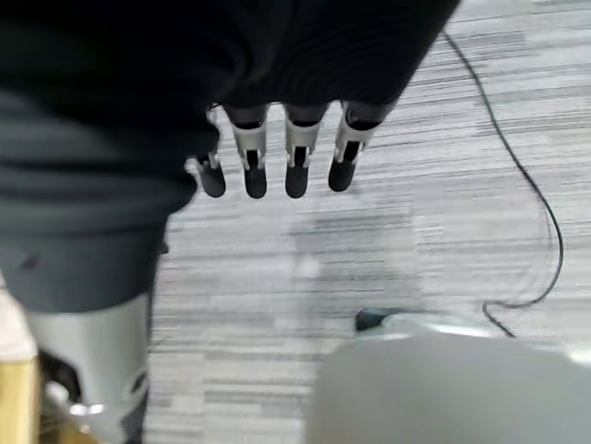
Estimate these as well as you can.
The nearer to the camera, of the spot at pixel (66, 290) and the spot at pixel (181, 265), is the spot at pixel (66, 290).
Measured from the camera, the spot at pixel (555, 89) sits behind the spot at pixel (426, 373) by 37.7 cm.
The nearer to the camera, of the spot at pixel (322, 215) and the spot at pixel (50, 237), is the spot at pixel (50, 237).
The real-world distance between the spot at pixel (322, 215) and the spot at pixel (66, 290) is approximately 55.8 cm.
The distance of the spot at pixel (50, 237) from the spot at pixel (555, 89) is about 84.7 cm.
The camera sees the spot at pixel (569, 124) at a depth of 57.0 cm.
